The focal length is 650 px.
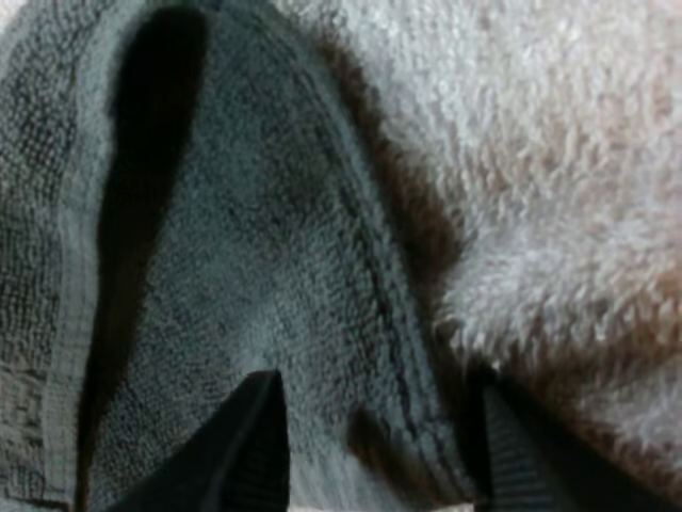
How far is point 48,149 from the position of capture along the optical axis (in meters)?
0.137

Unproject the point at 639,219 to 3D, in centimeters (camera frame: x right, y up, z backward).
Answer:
(4.2, 0.7, -9.6)

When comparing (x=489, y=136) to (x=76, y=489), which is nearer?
(x=489, y=136)

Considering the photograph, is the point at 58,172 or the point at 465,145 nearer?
the point at 465,145

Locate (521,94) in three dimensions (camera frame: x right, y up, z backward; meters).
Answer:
(0.027, 0.027, -0.101)

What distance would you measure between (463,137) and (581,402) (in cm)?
4.6

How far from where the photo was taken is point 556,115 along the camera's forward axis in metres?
0.099

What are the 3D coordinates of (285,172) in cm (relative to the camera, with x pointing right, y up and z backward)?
(-1.2, 1.8, -12.6)

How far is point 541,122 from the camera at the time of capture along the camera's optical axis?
0.100 meters

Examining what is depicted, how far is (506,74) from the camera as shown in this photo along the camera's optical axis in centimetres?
10.1

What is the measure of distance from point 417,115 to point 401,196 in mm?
14

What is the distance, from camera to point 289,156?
0.124 m

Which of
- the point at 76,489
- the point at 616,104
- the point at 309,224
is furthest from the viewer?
the point at 76,489

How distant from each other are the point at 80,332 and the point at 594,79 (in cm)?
13.5

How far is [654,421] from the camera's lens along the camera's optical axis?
98 mm

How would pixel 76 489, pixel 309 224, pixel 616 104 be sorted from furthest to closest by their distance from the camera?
pixel 76 489, pixel 309 224, pixel 616 104

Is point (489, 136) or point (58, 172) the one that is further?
point (58, 172)

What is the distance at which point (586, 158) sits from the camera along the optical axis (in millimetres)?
98

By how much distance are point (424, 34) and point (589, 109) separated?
0.097 feet

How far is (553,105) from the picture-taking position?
0.099m

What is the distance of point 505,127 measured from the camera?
10.4cm

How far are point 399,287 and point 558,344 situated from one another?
0.027 m
